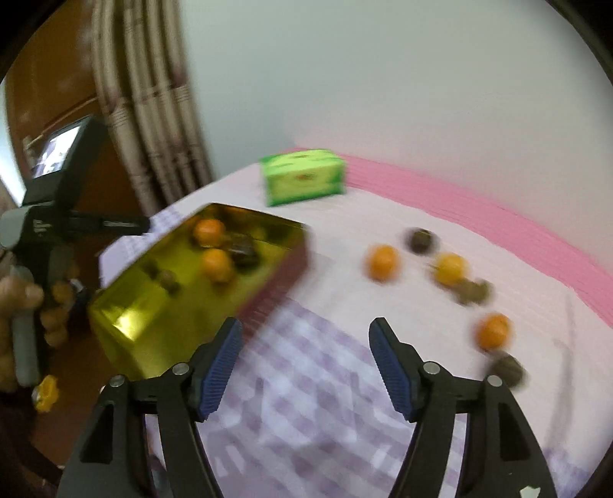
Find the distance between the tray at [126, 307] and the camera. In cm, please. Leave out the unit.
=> 23.7
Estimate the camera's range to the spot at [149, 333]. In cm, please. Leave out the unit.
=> 21.8
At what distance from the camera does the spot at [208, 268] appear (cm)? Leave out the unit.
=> 25.0
